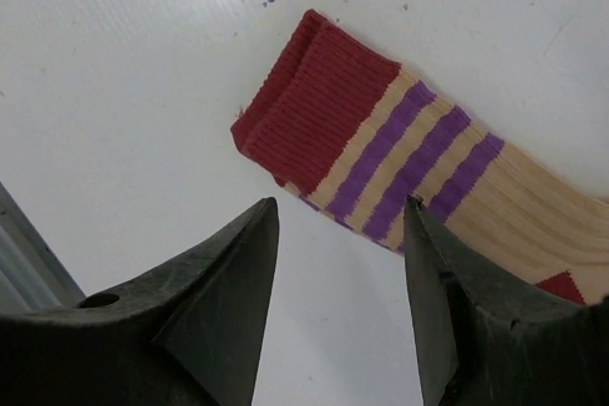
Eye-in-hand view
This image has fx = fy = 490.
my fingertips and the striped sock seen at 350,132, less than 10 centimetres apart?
yes
